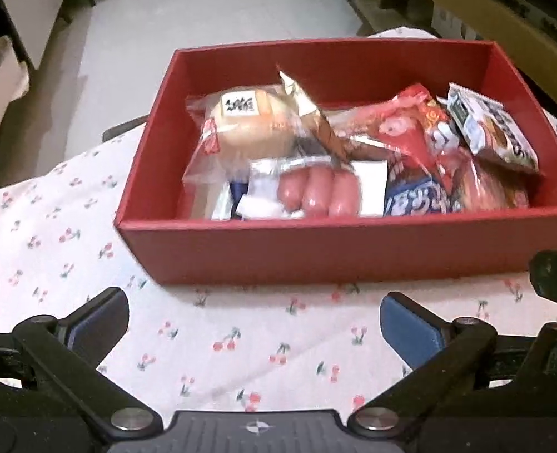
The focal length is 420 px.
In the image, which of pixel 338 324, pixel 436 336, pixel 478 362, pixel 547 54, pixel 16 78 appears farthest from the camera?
pixel 16 78

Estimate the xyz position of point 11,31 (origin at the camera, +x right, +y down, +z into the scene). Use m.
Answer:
(-0.618, -0.446, 0.742)

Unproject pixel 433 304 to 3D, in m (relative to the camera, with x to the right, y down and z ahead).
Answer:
(0.099, 0.051, 0.251)

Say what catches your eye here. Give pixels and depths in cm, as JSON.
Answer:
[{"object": "bagged bun", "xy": [253, 129], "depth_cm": 24.7}, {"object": "red packet", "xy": [408, 129], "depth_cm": 28.1}, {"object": "green-and-white wafer pack", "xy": [495, 137], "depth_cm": 24.5}, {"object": "cherry-print tablecloth", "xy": [47, 249], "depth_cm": 29.6}, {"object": "red box", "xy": [347, 251], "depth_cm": 23.1}]

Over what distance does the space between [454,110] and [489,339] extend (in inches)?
9.23

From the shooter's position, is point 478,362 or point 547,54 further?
point 547,54

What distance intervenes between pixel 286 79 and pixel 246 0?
110.2 centimetres

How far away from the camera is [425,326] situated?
0.108 metres

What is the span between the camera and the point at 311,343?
0.244 meters

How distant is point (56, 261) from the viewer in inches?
11.45

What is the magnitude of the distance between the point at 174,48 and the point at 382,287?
0.985m

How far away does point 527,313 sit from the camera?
23.8cm

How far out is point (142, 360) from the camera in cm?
24.3

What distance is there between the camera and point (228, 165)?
250 mm

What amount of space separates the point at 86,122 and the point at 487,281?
88.7 centimetres

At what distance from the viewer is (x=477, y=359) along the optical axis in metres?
0.080

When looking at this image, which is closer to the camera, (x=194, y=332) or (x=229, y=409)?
(x=229, y=409)

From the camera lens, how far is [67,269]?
287 mm
